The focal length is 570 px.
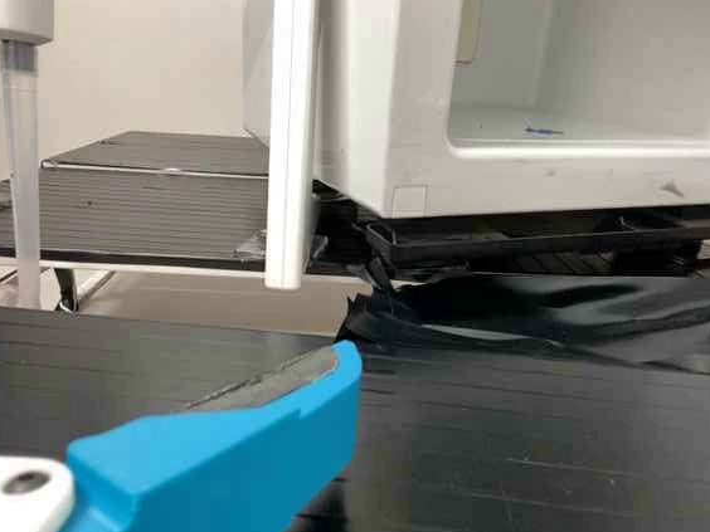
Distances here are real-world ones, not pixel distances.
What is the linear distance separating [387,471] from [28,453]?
0.367ft

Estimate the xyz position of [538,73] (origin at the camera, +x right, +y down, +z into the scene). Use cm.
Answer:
(19.0, -20.0, 60.0)

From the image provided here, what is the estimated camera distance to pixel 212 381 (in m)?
0.22

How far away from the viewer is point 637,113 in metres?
0.48

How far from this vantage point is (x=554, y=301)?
0.34m

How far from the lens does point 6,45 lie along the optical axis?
0.27 meters

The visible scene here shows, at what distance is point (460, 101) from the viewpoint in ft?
2.00

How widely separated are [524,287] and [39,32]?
287 millimetres

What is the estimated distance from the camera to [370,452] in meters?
0.19

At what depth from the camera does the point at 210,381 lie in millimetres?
218

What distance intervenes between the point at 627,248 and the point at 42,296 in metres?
0.37

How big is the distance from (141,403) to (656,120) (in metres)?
0.44

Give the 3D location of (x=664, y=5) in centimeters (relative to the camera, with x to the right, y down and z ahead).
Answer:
(24.0, -20.3, 44.9)

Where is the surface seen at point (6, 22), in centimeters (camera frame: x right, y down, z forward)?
(-16.1, -11.3, 26.4)

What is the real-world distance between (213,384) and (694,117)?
0.41m

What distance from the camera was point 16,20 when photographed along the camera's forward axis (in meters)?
0.27

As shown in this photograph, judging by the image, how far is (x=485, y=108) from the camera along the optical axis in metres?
0.58
